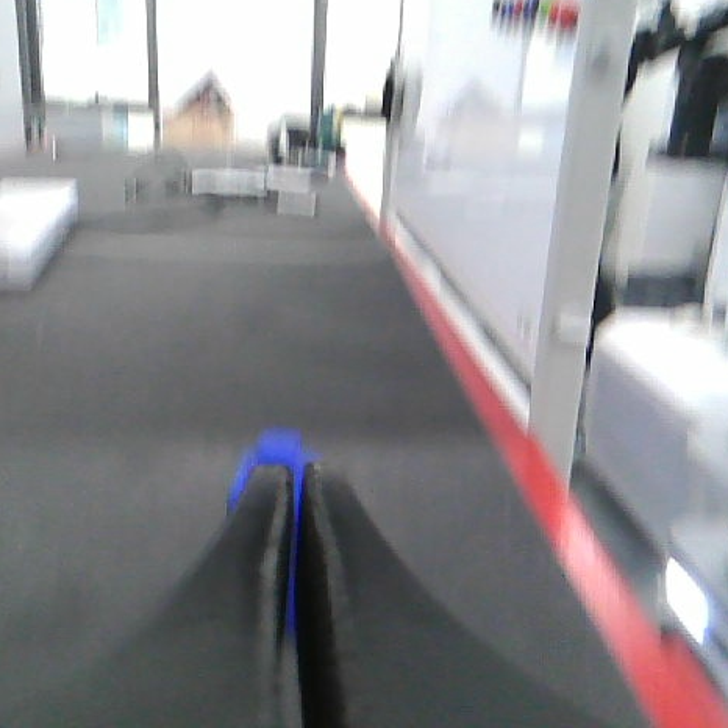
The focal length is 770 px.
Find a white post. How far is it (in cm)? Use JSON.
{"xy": [572, 244], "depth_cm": 60.6}
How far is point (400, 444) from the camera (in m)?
0.626
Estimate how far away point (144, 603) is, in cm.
42.0
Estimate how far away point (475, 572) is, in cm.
45.9
